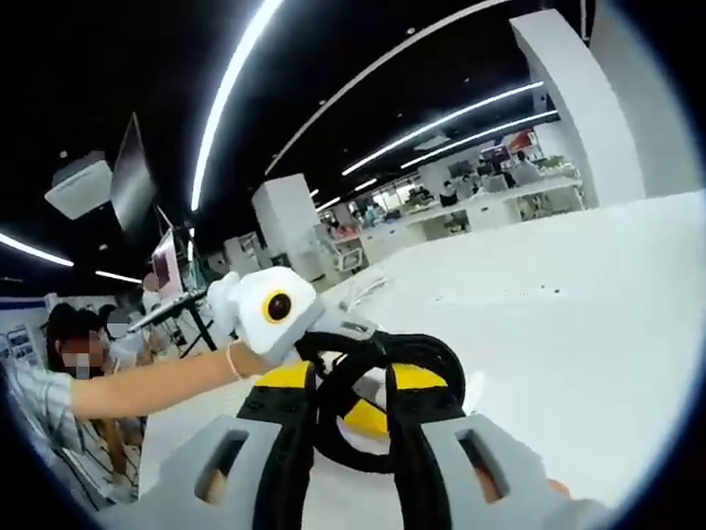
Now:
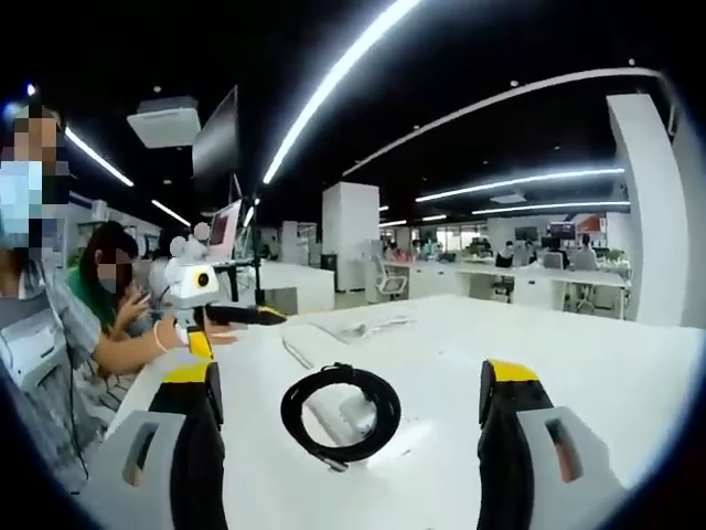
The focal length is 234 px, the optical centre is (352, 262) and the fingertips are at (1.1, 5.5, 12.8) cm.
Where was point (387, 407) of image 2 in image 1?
[439, 362]
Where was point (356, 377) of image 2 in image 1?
[388, 351]
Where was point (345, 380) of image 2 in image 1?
[378, 364]
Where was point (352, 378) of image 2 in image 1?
[382, 356]
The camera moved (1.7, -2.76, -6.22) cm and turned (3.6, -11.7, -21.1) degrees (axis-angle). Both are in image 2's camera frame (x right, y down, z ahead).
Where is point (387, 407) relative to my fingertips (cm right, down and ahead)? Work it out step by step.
Same point in image 1: (439, 362)
Lens distortion: noticeable, but triangulation still works here
With the camera's turn undone = (439, 362) rotated by (-3.6, 11.7, 21.1) degrees = (450, 427)
Shift in x = 450 - 387 = 63 px
Pixels from centre = 450 - 352 = 98 px
Depth = (focal length * move right - pixels from centre * move ahead) / shift = (234 * 1.7 - 98 * (-6.22)) / 63 = (397.8 - (-609.56)) / 63 = 1007.36 / 63 = 16.0 cm
Right of the camera ≈ 2.9 cm
Down from the camera ≈ 11.8 cm
From the fingertips = (right, down, depth) - fingertips = (2.9, 11.8, 16.0) - (1.1, 5.5, 12.8) = (1.8, 6.3, 3.2) cm
Between the fingers? no
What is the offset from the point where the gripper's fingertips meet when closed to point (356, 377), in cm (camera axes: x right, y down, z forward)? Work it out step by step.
Same point in image 1: (388, 351)
Lens distortion: small
With the camera's turn undone = (388, 351) rotated by (-3.6, 11.7, 21.1) degrees = (399, 389)
Shift in x = 399 - 356 = 43 px
Pixels from centre = 399 - 352 = 47 px
Depth = (focal length * move right - pixels from centre * move ahead) / shift = (234 * 1.7 - 47 * (-6.22)) / 43 = (397.8 - (-292.34)) / 43 = 690.14 / 43 = 16.0 cm
Right of the camera ≈ 0.4 cm
Down from the camera ≈ 8.6 cm
From the fingertips = (right, down, depth) - fingertips = (0.4, 8.6, 16.0) - (1.1, 5.5, 12.8) = (-0.7, 3.1, 3.2) cm
Between the fingers? no
